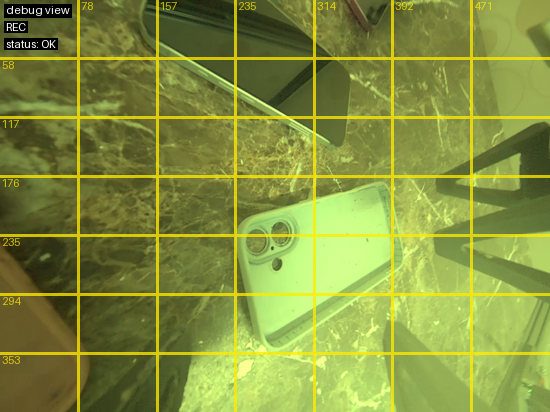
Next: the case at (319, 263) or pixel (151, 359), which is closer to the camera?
pixel (151, 359)

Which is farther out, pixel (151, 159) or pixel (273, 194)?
pixel (273, 194)

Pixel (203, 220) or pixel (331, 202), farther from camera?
pixel (331, 202)

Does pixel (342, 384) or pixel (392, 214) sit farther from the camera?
pixel (392, 214)

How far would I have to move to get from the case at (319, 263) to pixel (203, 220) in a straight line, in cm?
8.5 centimeters

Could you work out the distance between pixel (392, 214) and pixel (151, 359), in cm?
19.9 centimeters

